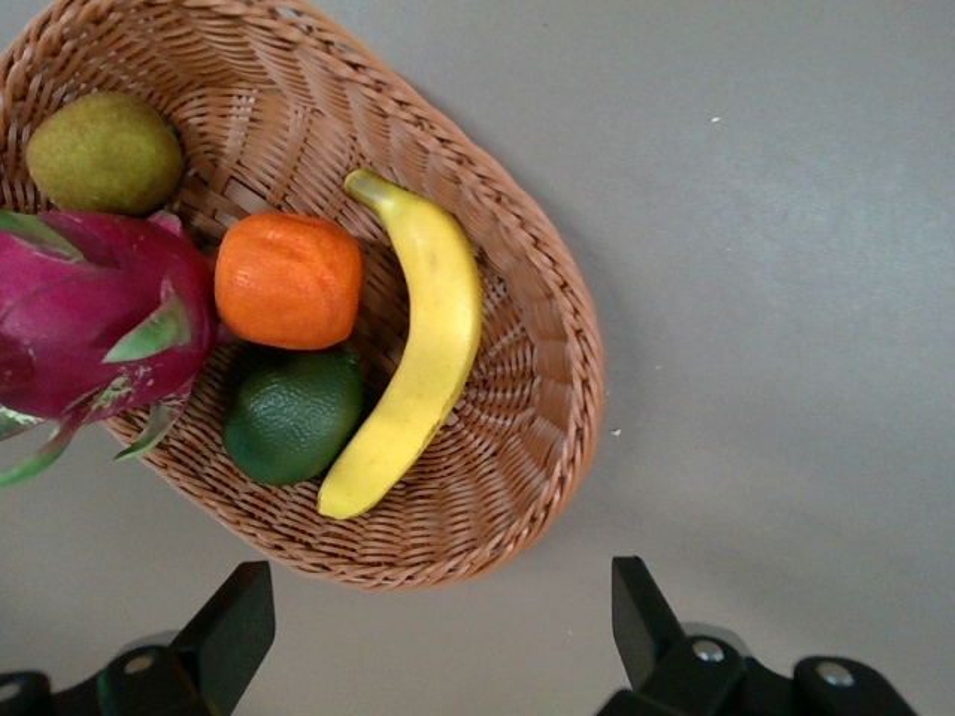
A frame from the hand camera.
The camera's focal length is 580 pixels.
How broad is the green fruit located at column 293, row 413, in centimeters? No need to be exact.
6 cm.
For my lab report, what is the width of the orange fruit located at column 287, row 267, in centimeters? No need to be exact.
7 cm.
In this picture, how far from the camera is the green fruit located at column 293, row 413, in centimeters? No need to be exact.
29 cm.
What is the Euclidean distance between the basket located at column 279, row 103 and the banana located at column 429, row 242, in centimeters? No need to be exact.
12 cm.
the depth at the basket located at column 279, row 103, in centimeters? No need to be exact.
31 cm.
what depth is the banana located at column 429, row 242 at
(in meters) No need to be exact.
0.28 m.
